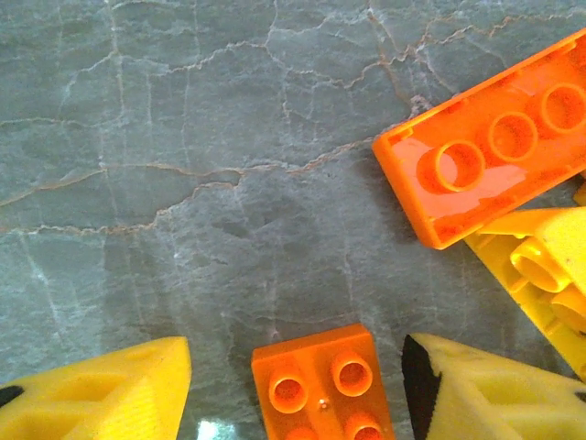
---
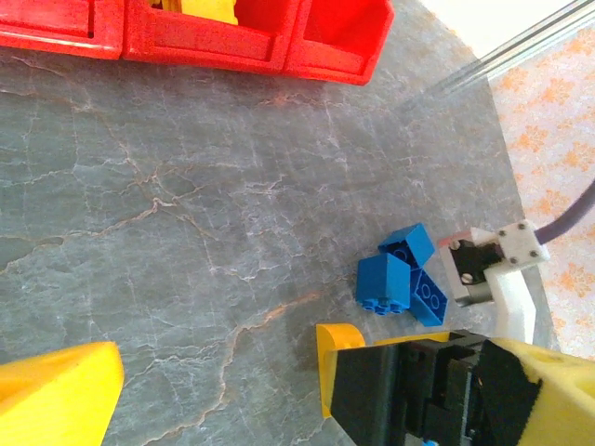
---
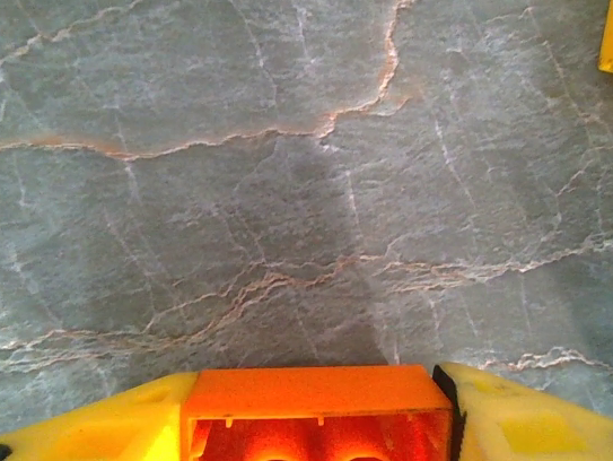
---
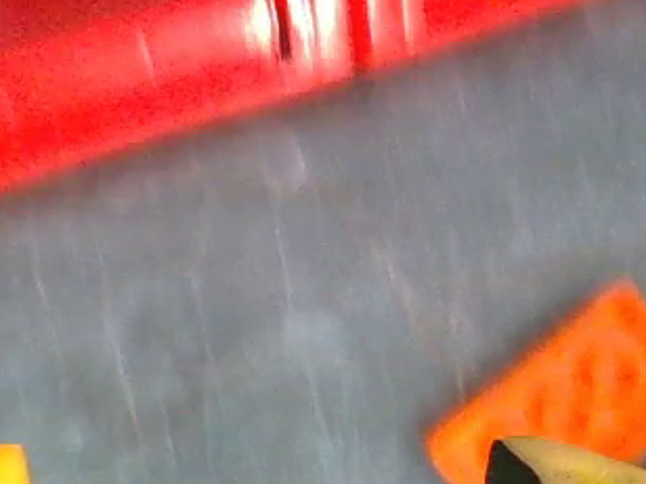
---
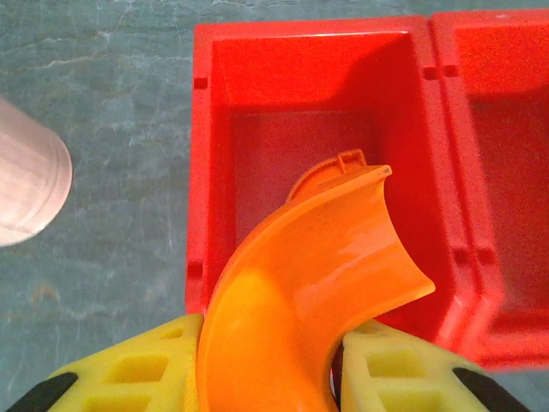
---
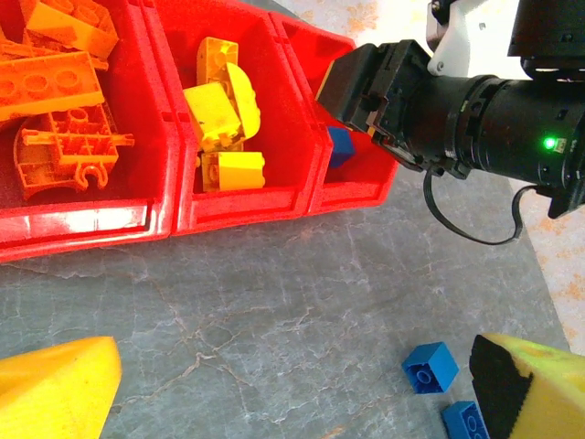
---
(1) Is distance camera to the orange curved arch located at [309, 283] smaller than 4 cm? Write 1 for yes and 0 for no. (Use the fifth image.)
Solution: 0
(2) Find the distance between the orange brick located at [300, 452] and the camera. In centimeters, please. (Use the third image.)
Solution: around 8 cm
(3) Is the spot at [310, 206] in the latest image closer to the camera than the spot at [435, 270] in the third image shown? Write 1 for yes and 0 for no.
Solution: 0
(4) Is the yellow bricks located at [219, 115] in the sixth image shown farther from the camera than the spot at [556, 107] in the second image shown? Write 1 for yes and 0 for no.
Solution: 0
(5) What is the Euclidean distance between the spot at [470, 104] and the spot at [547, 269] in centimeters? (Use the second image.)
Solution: around 33 cm
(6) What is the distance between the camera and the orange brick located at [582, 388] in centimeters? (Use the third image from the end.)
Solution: around 21 cm
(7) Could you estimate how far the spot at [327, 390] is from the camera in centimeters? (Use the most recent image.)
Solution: around 29 cm
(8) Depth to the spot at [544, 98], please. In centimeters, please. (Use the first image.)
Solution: around 9 cm
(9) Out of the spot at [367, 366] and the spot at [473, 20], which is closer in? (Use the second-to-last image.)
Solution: the spot at [367, 366]
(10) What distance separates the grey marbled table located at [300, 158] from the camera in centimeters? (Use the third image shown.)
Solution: around 10 cm
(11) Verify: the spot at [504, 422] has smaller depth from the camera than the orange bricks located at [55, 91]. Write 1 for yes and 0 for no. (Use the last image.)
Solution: 1
